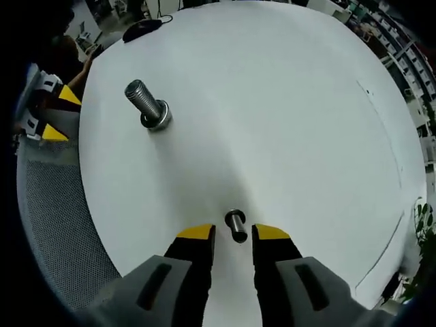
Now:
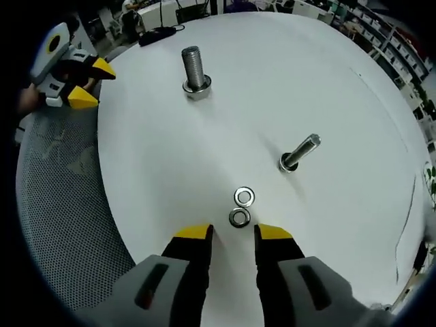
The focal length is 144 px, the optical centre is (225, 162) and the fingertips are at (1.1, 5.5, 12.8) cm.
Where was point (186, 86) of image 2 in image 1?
[141, 118]
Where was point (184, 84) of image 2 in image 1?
[140, 117]
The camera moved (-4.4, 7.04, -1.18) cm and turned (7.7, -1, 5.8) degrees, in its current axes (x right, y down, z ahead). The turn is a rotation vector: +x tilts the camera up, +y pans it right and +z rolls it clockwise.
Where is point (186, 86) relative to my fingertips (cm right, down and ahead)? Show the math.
Same point in image 1: (141, 118)
Lens distortion: too large to triangulate
Estimated depth ≈ 15.9 cm
Right of the camera ≈ -5.0 cm
Down from the camera ≈ -9.7 cm
From the fingertips = (right, down, depth) - fingertips = (-5.0, -9.7, 15.9) - (1.1, 5.5, 12.8) = (-6.1, -15.2, 3.1) cm
Would closing now pinch that exact spot? no
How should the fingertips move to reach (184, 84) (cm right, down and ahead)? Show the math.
Same point in image 1: (140, 117)
Lens distortion: too large to triangulate
Estimated depth ≈ 16.0 cm
Right of the camera ≈ -5.3 cm
Down from the camera ≈ -10.0 cm
From the fingertips = (right, down, depth) - fingertips = (-5.3, -10.0, 16.0) - (1.1, 5.5, 12.8) = (-6.4, -15.5, 3.2) cm
Would closing now pinch that exact spot? no
